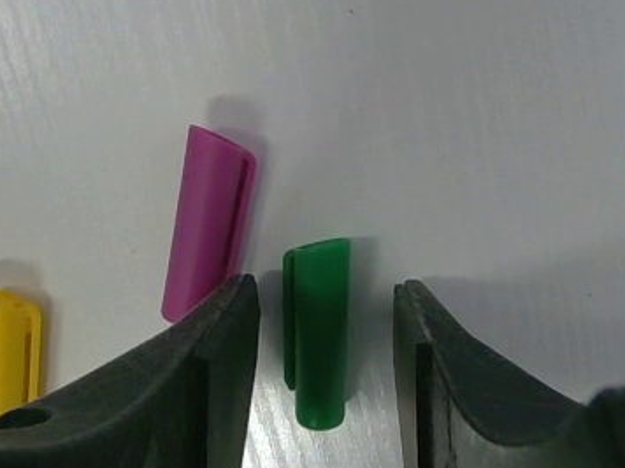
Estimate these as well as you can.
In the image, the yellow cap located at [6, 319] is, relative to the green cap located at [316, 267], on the left.
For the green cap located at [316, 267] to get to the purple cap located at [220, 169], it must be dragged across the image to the left.
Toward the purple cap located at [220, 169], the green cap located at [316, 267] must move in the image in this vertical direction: up.
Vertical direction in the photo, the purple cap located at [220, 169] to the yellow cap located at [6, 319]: down.
